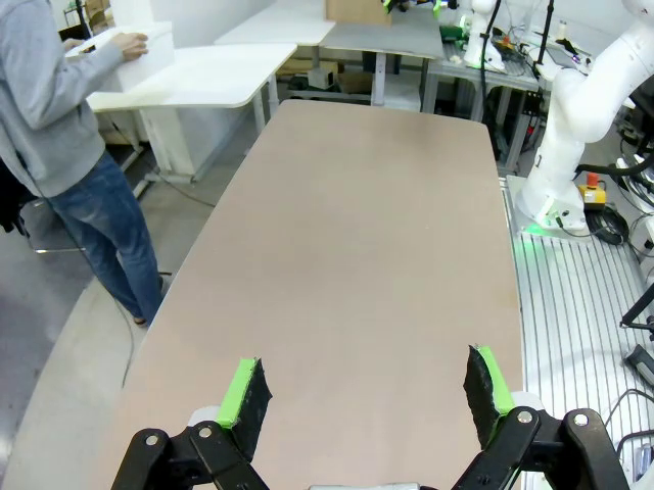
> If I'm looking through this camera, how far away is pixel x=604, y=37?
About 2105 mm
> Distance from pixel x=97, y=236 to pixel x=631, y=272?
About 1710 mm
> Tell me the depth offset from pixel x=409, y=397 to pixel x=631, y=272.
About 297 mm
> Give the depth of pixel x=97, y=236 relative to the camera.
About 1159 mm
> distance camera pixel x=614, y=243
About 846 mm
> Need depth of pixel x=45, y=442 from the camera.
About 1125 mm
